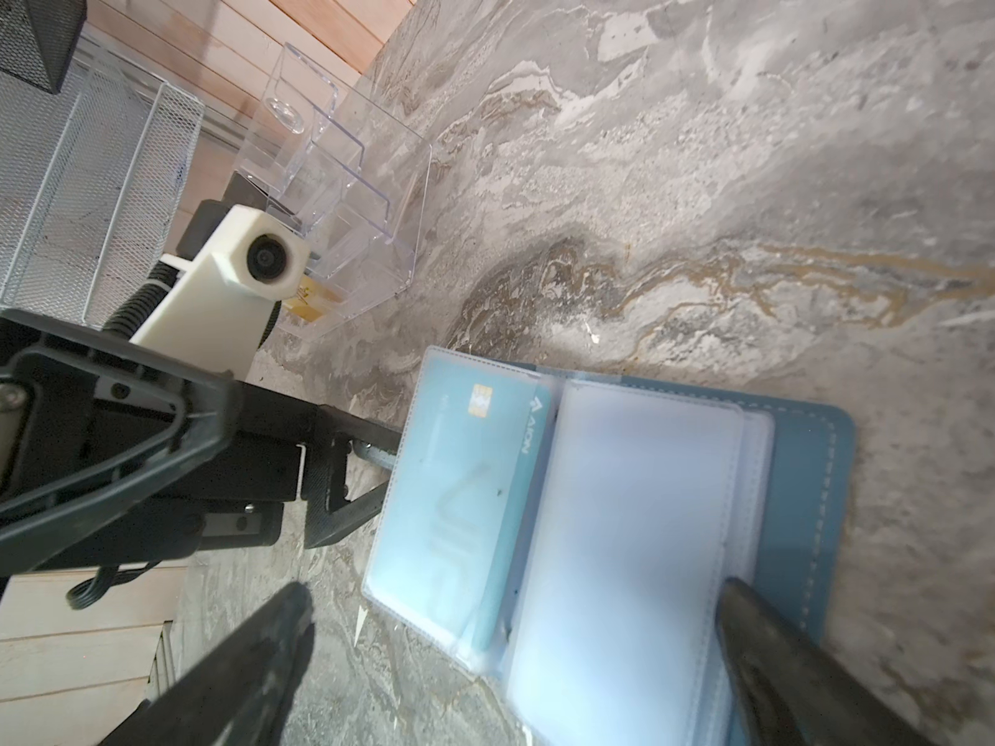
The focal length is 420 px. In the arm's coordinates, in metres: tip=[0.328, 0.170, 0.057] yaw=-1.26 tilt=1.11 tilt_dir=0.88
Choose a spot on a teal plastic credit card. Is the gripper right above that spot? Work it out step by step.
Teal plastic credit card: at (461, 492)
Spot straight below the gripper: (592, 591)
Gap right in the picture ≈ -0.054 m
Gap up in the picture ≈ 0.029 m
Picture right, in the arm's axes = (cos(yaw), sin(yaw)) = (cos(-1.26), sin(-1.26)) = (0.306, -0.952)
Picture up, in the arm's axes = (-sin(yaw), cos(yaw)) = (0.952, 0.306)
Move = gap right × picture right + gap up × picture up = -0.054 × (0.306, -0.952) + 0.029 × (0.952, 0.306) = (0.011, 0.060) m
New position = tip + move = (0.328, 0.170) + (0.011, 0.060) = (0.339, 0.230) m
Length of the move = √(0.011² + 0.060²) = 0.061 m
Lined up (within 0.02 m)? 0.061 ≥ 0.02, so no
